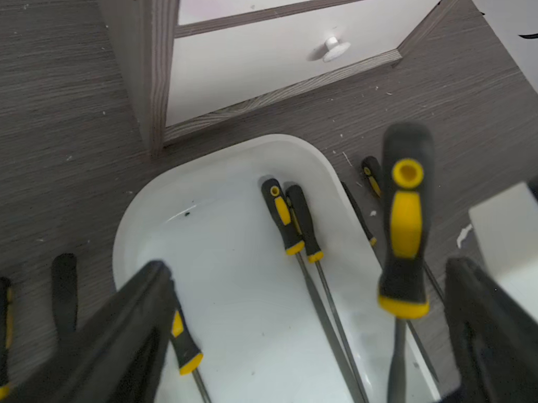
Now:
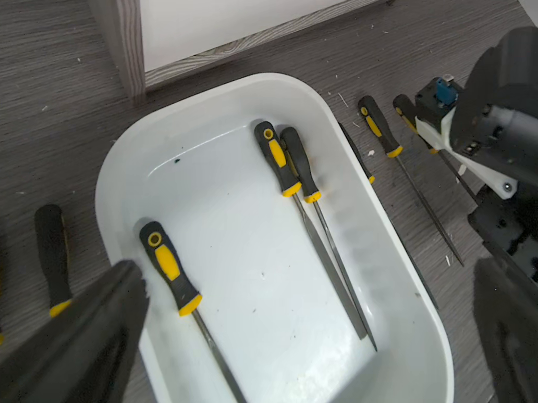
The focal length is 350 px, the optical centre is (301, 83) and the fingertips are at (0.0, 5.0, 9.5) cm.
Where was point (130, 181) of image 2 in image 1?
[144, 232]
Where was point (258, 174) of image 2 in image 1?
[263, 231]
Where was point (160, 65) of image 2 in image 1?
[178, 122]
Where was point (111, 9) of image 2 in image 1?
[144, 77]
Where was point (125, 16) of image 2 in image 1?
[157, 85]
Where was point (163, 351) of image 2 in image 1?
out of view
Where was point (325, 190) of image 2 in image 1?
[326, 250]
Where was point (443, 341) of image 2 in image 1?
out of view
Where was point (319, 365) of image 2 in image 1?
out of view
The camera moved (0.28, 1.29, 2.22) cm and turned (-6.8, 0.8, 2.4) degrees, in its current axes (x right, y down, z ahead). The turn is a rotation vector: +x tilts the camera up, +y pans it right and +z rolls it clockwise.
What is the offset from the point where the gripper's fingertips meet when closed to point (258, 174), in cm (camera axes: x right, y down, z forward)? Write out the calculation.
Match in image 1: (263, 231)
Lens distortion: small, but non-square pixels can throw off triangulation
Depth by eye ~ 28.8 cm
Right of the camera ~ -3.6 cm
Down from the camera ~ 7.0 cm
Offset = (right, down, depth) - fingertips = (-3.6, 7.0, 28.8) - (0.0, 5.0, 9.5) = (-3.6, 2.0, 19.3) cm
If I closed now, would that point be between the fingertips? no
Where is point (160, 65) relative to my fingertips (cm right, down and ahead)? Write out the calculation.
Match in image 1: (178, 122)
Lens distortion: small, but non-square pixels can throw off triangulation
Depth by eye ~ 27.2 cm
Right of the camera = (x - centre x) * depth / focal length = (160 - 301) * 27.2 / 350 = -11.0 cm
Down from the camera = (y - centre y) * depth / focal length = (65 - 83) * 27.2 / 350 = -1.4 cm
Offset = (right, down, depth) - fingertips = (-11.0, -1.4, 27.2) - (0.0, 5.0, 9.5) = (-11.0, -6.4, 17.7) cm
If I closed now, would that point be between the fingertips? no
